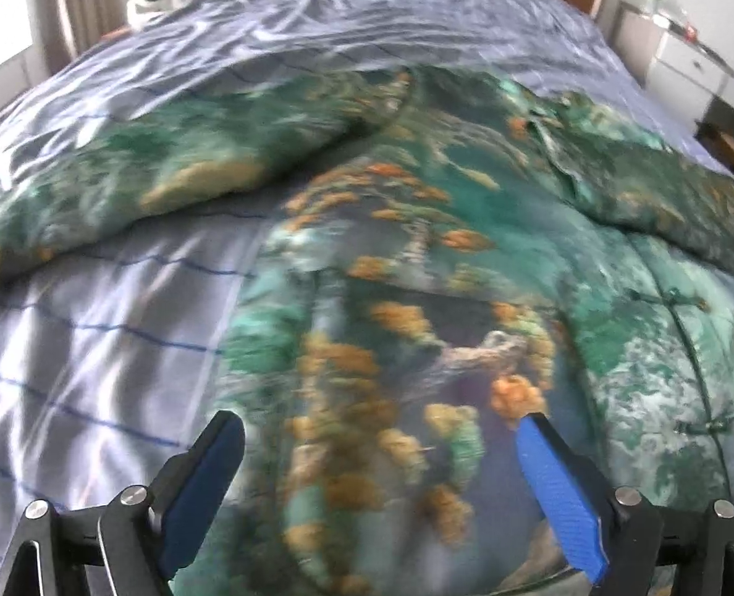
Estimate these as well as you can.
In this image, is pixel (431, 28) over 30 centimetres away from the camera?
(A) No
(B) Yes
B
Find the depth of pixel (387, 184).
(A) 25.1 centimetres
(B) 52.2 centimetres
A
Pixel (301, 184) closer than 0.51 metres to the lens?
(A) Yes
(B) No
A
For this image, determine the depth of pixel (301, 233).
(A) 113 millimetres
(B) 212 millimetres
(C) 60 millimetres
B
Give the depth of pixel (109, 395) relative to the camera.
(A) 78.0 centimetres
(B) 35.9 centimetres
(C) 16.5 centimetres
C
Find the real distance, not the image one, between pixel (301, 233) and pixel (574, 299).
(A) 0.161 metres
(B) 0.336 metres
A
